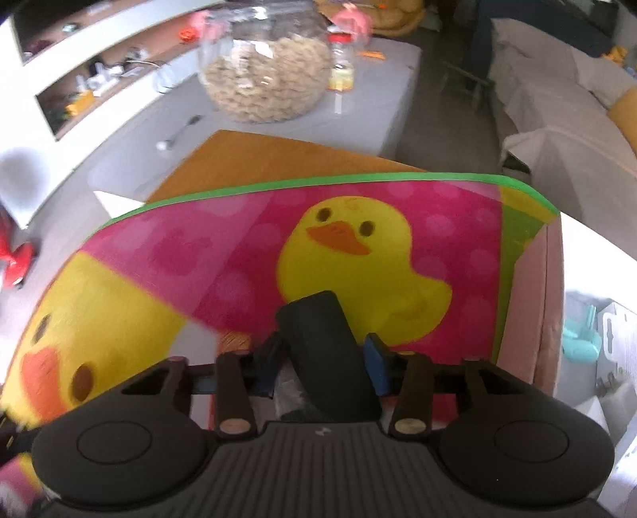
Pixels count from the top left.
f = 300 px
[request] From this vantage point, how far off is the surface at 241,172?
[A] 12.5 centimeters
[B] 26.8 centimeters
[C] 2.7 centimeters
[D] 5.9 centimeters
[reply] [B] 26.8 centimeters
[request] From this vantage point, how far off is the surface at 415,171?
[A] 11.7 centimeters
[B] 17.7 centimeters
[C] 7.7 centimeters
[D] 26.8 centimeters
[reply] [D] 26.8 centimeters
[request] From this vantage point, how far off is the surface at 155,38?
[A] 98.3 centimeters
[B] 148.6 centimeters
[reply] [B] 148.6 centimeters
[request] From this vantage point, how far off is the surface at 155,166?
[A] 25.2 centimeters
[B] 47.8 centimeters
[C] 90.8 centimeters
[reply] [B] 47.8 centimeters
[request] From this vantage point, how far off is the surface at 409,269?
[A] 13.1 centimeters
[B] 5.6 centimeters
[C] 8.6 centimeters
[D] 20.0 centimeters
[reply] [D] 20.0 centimeters
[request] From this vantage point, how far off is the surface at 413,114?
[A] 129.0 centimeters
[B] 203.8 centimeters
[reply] [A] 129.0 centimeters
